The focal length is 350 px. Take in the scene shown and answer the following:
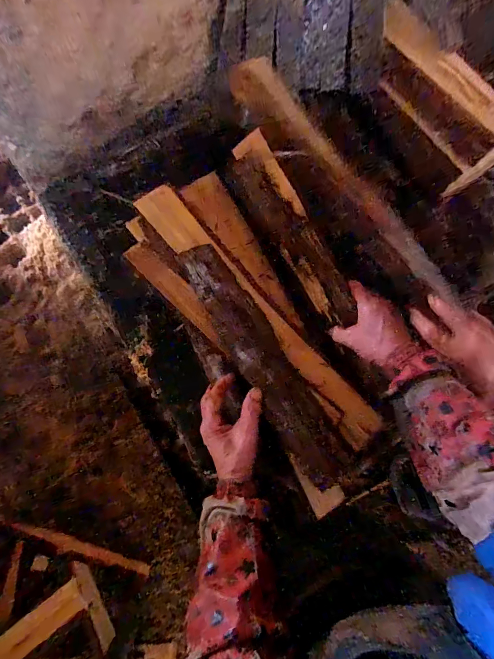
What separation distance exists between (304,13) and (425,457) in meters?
0.66

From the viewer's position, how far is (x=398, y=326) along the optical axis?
0.46 m

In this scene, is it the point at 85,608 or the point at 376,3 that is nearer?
the point at 376,3

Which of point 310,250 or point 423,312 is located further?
point 310,250

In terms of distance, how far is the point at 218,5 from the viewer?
55.1cm

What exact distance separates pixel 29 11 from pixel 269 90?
27.5 cm

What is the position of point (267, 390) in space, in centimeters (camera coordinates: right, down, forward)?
(2.7, 8.3, 45.2)

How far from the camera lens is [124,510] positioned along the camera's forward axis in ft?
4.01

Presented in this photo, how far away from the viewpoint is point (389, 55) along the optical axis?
608 mm

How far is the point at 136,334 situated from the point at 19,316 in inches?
42.37

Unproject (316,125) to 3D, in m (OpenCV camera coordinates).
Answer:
(0.123, -0.346, 0.680)

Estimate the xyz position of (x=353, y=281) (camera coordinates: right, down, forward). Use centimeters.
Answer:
(15.5, -6.4, 52.7)

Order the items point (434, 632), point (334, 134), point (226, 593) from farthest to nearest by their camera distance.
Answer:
point (334, 134) > point (226, 593) > point (434, 632)

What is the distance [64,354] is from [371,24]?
4.325 feet

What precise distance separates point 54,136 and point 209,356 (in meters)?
0.39

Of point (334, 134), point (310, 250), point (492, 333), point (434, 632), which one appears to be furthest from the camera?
point (334, 134)

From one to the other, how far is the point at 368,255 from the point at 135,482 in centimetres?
117.6

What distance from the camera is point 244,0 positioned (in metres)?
0.58

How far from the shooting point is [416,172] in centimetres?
64.0

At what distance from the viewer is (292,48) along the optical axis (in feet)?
2.03

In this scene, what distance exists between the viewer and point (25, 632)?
0.80 m

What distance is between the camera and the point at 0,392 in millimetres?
1306

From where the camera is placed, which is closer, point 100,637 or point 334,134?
point 334,134
